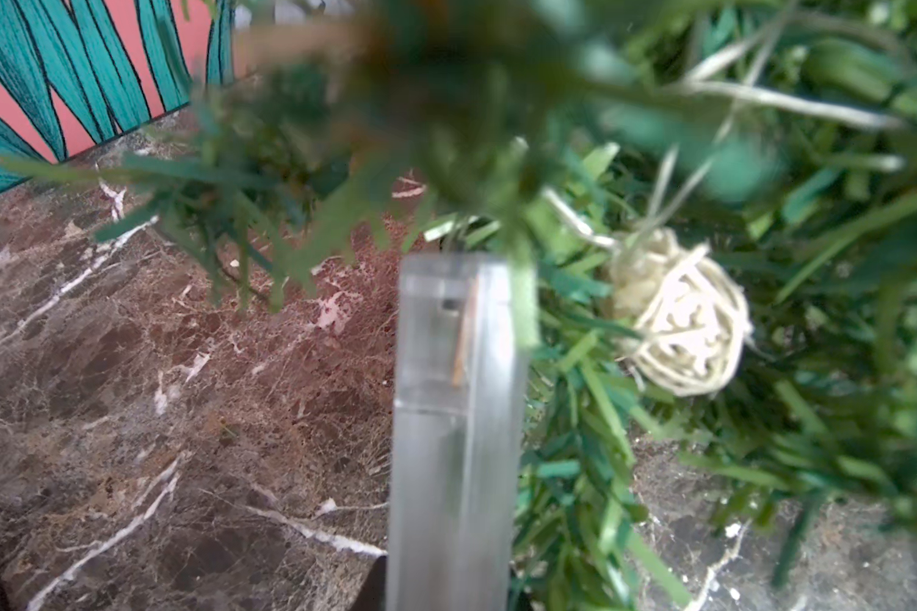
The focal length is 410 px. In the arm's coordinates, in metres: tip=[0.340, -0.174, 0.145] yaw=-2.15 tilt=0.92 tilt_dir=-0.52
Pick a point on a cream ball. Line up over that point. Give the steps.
Cream ball: pixel (681, 315)
Spot straight below the gripper: (457, 560)
Offset right in the image: about 0.051 m
Offset up in the image: about 0.043 m
Image right, in the arm's axes = (cos(yaw), sin(yaw)) = (cos(-2.15), sin(-2.15)) = (-0.547, -0.837)
Image up, in the arm's axes = (-sin(yaw), cos(yaw)) = (0.837, -0.547)
Move = offset right * image right + offset up * image up = 0.051 * (-0.547, -0.837) + 0.043 * (0.837, -0.547) = (0.008, -0.066) m
Goal = tip + move = (0.340, -0.174) + (0.008, -0.066) = (0.348, -0.240) m
Distance to move = sqrt(0.008^2 + (-0.066)^2) = 0.066 m
Lined up already (within 0.02 m)? 0.066 >= 0.02, so no
